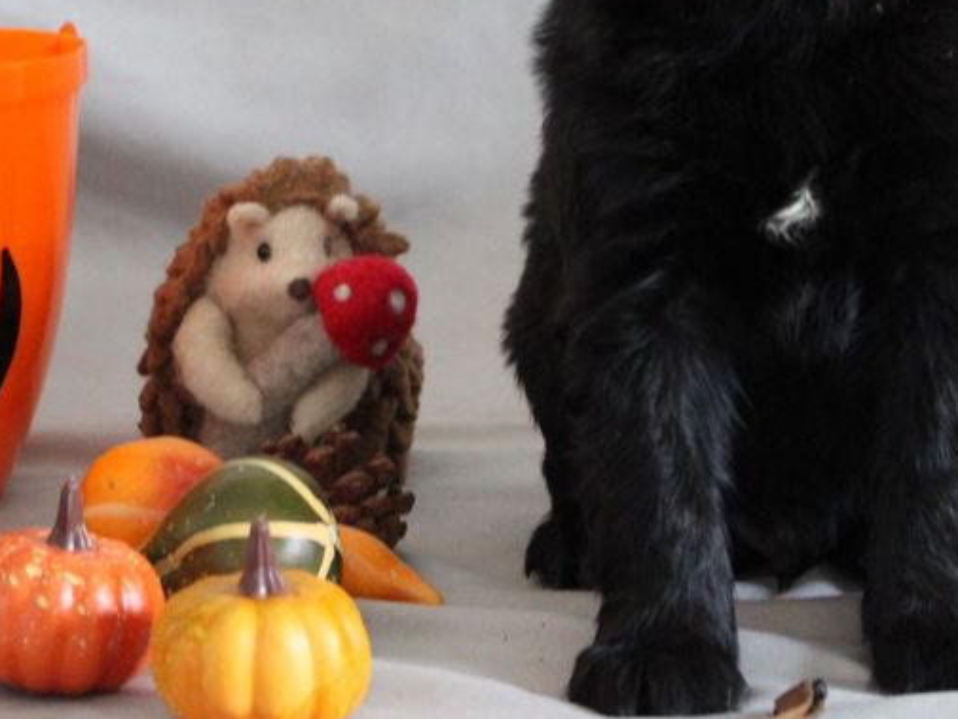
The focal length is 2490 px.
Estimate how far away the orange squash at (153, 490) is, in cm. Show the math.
Opposite edges: (182, 438), (94, 533)
True size ≈ 11.3 cm
Size in pixels = √((182 − 94)² + (533 − 438)²) = 129 px
Distance = focal length × true size / size in pixels = 2490 × 11.3 / 129 = 218.1 cm
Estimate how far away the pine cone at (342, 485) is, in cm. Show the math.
Opposite edges: (267, 450), (407, 530)
True size ≈ 15.0 cm
Size in pixels = √((407 − 267)² + (530 − 450)²) = 161 px
Distance = focal length × true size / size in pixels = 2490 × 15.0 / 161 = 232.0 cm
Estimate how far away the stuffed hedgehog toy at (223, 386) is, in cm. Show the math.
Opposite edges: (336, 164), (336, 518)
True size ≈ 33.5 cm
Size in pixels = 518 − 164 = 354 px
Distance = focal length × true size / size in pixels = 2490 × 33.5 / 354 = 235.6 cm
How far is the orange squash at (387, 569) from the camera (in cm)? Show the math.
Opposite edges: (338, 524), (436, 606)
True size ≈ 11.1 cm
Size in pixels = √((436 − 338)² + (606 − 524)²) = 128 px
Distance = focal length × true size / size in pixels = 2490 × 11.1 / 128 = 215.9 cm
